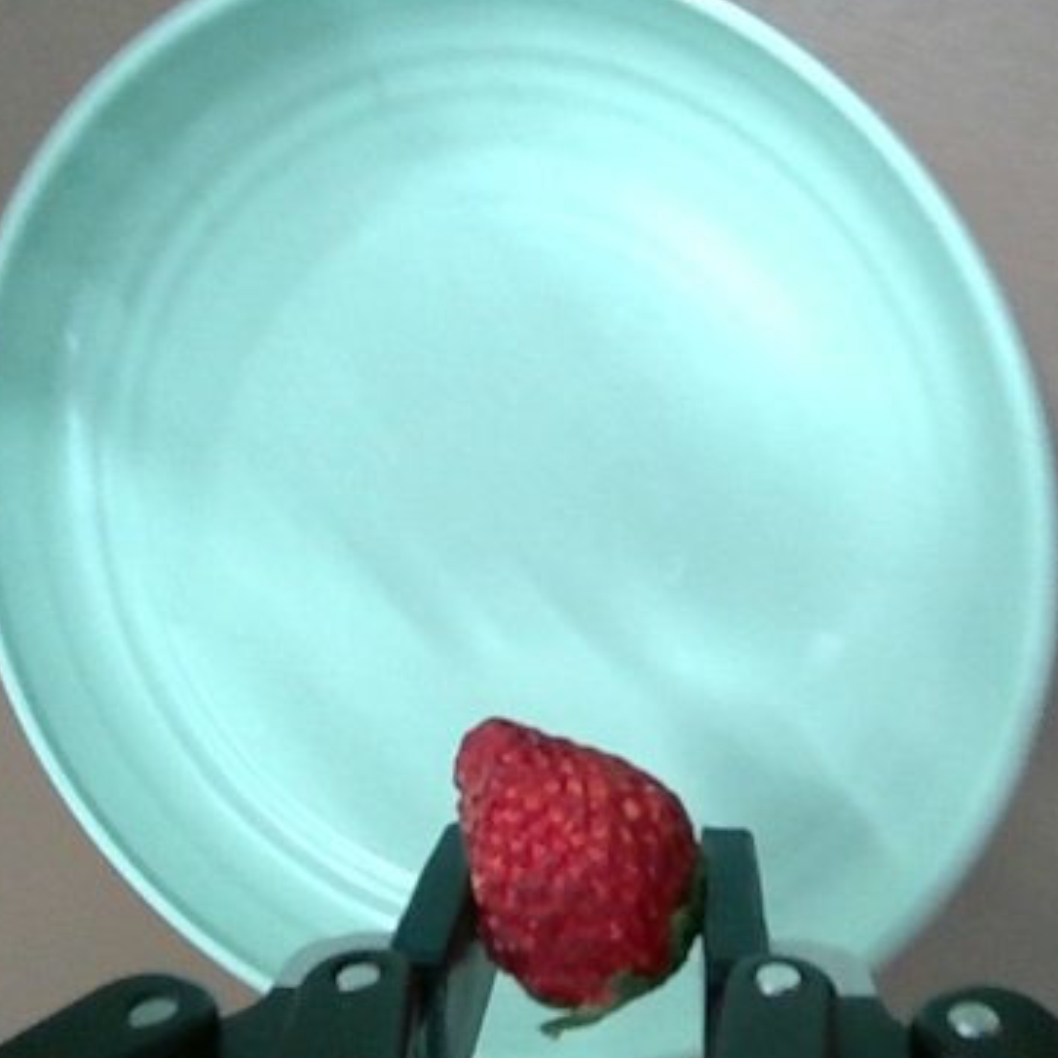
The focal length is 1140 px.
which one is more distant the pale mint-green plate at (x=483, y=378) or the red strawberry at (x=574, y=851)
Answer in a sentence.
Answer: Of the pale mint-green plate at (x=483, y=378) and the red strawberry at (x=574, y=851), the camera is farther from the pale mint-green plate.
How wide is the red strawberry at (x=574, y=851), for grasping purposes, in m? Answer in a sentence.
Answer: The estimated width of the red strawberry at (x=574, y=851) is 0.03 metres.
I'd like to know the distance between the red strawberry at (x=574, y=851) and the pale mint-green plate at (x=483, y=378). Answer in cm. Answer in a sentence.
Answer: Between the red strawberry at (x=574, y=851) and the pale mint-green plate at (x=483, y=378), the distance is 10 centimetres.
